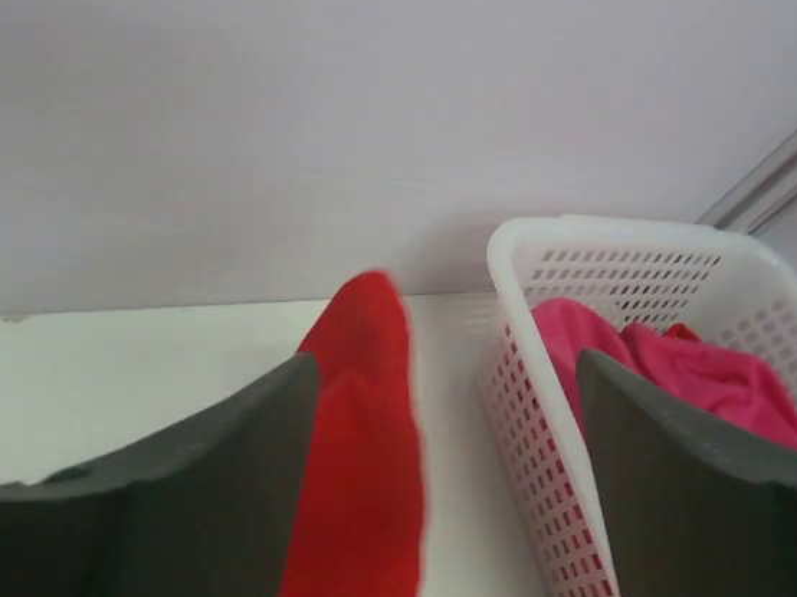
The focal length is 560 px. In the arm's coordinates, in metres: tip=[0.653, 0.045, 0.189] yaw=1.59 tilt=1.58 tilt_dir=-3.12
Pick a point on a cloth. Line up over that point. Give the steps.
Cloth: pixel (728, 383)
Going straight down, the gripper lands at: (315, 540)
Gap right in the image ≈ 0.217 m
Gap up in the image ≈ 0.094 m
Image right, in the arm's axes = (cos(yaw), sin(yaw)) = (cos(1.59), sin(1.59)) = (-0.019, 1.000)
Image up, in the arm's axes = (-sin(yaw), cos(yaw)) = (-1.000, -0.019)
Move = gap right · image right + gap up · image up = 0.217 · (-0.019, 1.000) + 0.094 · (-1.000, -0.019) = (-0.098, 0.215) m
Goal = tip + move = (0.653, 0.045) + (-0.098, 0.215) = (0.555, 0.260) m
Distance to move = √((-0.098)² + 0.215²) = 0.236 m
Lined up before the move (within 0.02 m)? 0.236 ≥ 0.02, so no
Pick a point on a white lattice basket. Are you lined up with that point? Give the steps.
White lattice basket: pixel (655, 272)
Going straight down, the gripper lands at: (315, 540)
Gap right in the image ≈ 0.186 m
Gap up in the image ≈ 0.173 m
Image right, in the arm's axes = (cos(yaw), sin(yaw)) = (cos(1.59), sin(1.59)) = (-0.019, 1.000)
Image up, in the arm's axes = (-sin(yaw), cos(yaw)) = (-1.000, -0.019)
Move = gap right · image right + gap up · image up = 0.186 · (-0.019, 1.000) + 0.173 · (-1.000, -0.019) = (-0.177, 0.183) m
Goal = tip + move = (0.653, 0.045) + (-0.177, 0.183) = (0.476, 0.228) m
Distance to move = √((-0.177)² + 0.183²) = 0.255 m
Lined up (within 0.02 m)? 0.255 ≥ 0.02, so no
